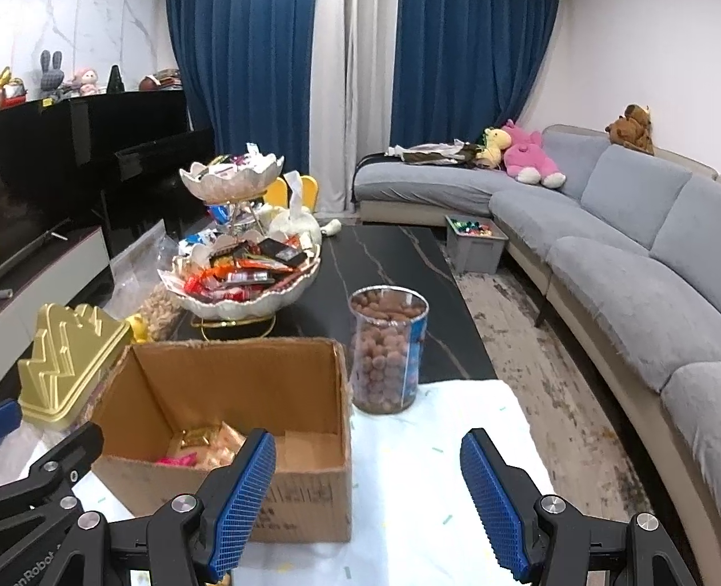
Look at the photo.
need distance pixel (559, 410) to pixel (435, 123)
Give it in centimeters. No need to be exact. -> 221
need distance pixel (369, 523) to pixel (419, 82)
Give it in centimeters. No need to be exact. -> 268
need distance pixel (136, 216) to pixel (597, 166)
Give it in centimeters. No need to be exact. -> 268
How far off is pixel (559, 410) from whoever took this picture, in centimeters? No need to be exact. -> 93
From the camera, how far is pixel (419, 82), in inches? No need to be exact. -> 88
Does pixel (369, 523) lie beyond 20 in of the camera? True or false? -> False.
